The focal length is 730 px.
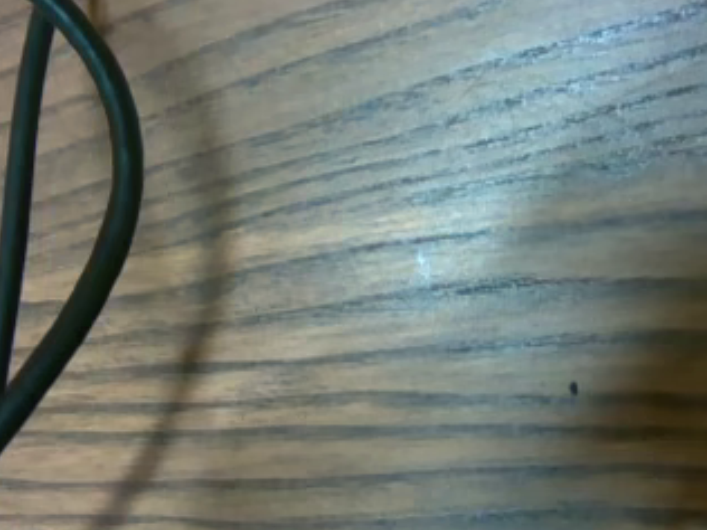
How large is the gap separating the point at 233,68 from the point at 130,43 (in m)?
0.021

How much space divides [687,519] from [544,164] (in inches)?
2.32

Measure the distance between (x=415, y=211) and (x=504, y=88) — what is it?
23 millimetres

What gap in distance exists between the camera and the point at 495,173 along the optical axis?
0.114 m

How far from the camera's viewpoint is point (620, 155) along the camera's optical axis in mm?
108

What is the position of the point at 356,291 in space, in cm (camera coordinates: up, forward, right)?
(-0.5, 12.3, 0.1)

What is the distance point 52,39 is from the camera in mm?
139

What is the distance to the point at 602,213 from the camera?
0.360 ft

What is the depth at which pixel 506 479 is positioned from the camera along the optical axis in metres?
0.116

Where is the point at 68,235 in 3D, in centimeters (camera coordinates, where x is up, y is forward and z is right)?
(0.5, 14.1, -5.4)

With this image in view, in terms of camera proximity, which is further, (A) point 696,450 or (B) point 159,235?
(B) point 159,235

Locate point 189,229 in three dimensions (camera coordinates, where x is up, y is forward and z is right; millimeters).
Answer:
(6, 132, -29)

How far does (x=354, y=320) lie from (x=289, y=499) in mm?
35

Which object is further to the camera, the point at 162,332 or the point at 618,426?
the point at 162,332

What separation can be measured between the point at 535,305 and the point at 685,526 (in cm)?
4.1

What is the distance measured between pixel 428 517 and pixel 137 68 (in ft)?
0.310

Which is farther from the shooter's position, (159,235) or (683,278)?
(159,235)

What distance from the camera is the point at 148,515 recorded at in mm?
139

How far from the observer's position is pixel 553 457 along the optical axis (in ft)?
0.372

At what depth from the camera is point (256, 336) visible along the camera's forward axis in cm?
12.9

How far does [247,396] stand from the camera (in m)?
0.130
